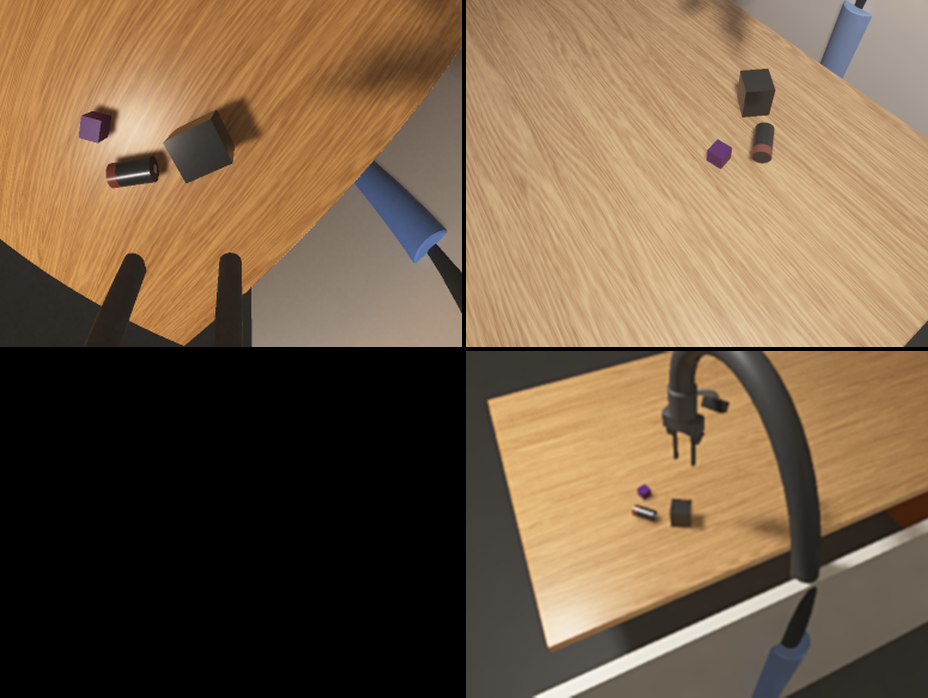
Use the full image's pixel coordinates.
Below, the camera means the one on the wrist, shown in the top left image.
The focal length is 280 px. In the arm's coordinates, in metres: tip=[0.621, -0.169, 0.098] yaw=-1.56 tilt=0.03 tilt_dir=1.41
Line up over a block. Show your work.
Block: at (200, 146)
Going straight down, the gripper lands at: (216, 149)
Error right in the image ≈ -0.015 m
Error up in the image ≈ 0.004 m
Image right, in the arm's axes = (cos(yaw), sin(yaw)) = (cos(-1.56), sin(-1.56)) = (0.011, -1.000)
Image up, in the arm's axes = (-sin(yaw), cos(yaw)) = (1.000, 0.011)
Move = error right × image right + error up × image up = -0.015 × (0.011, -1.000) + 0.004 × (1.000, 0.011) = (0.004, 0.015) m
New position = tip + move = (0.621, -0.169) + (0.004, 0.015) = (0.625, -0.154) m
Length of the move = √(0.004² + 0.015²) = 0.016 m
Lined up already (within 0.02 m)? 0.016 < 0.02, so yes
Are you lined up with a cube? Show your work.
Cube: at (95, 127)
Going straight down, the gripper lands at: (216, 149)
Error right in the image ≈ -0.146 m
Error up in the image ≈ 0.029 m
Image right, in the arm's axes = (cos(yaw), sin(yaw)) = (cos(-1.56), sin(-1.56)) = (0.011, -1.000)
Image up, in the arm's axes = (-sin(yaw), cos(yaw)) = (1.000, 0.011)
Move = error right × image right + error up × image up = -0.146 × (0.011, -1.000) + 0.029 × (1.000, 0.011) = (0.027, 0.146) m
New position = tip + move = (0.621, -0.169) + (0.027, 0.146) = (0.648, -0.023) m
Length of the move = √(0.027² + 0.146²) = 0.148 m
Lined up (within 0.02 m)? 0.148 ≥ 0.02, so no
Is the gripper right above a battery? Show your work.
Battery: at (132, 172)
Going straight down, the gripper lands at: (216, 149)
Error right in the image ≈ -0.105 m
Error up in the image ≈ -0.031 m
Image right, in the arm's axes = (cos(yaw), sin(yaw)) = (cos(-1.56), sin(-1.56)) = (0.011, -1.000)
Image up, in the arm's axes = (-sin(yaw), cos(yaw)) = (1.000, 0.011)
Move = error right × image right + error up × image up = -0.105 × (0.011, -1.000) + (-0.031) × (1.000, 0.011) = (-0.032, 0.105) m
New position = tip + move = (0.621, -0.169) + (-0.032, 0.105) = (0.589, -0.064) m
Length of the move = √((-0.032)² + 0.105²) = 0.110 m
Lined up (within 0.02 m)? 0.110 ≥ 0.02, so no
